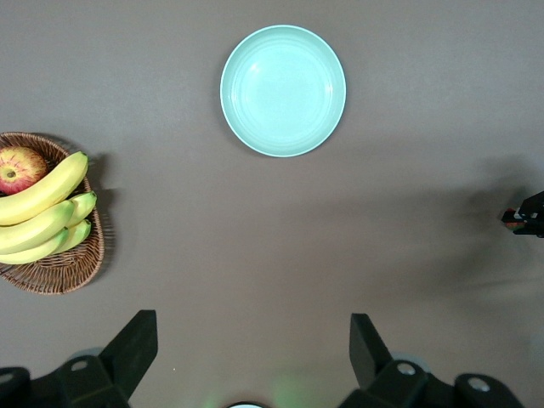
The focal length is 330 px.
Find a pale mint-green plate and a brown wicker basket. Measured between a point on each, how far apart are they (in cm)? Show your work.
Pale mint-green plate: at (283, 90), depth ≈ 53.5 cm
Brown wicker basket: at (59, 270), depth ≈ 58.7 cm
Difference in the image plane ≈ 50.3 cm
Depth difference = 58.7 - 53.5 = 5.2 cm
Total distance = √(difference in the image plane² + depth difference²) = √(50.3² + 5.2²) = 50.6 cm
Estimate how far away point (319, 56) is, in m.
0.518
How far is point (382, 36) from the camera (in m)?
0.527
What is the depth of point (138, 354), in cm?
13.1
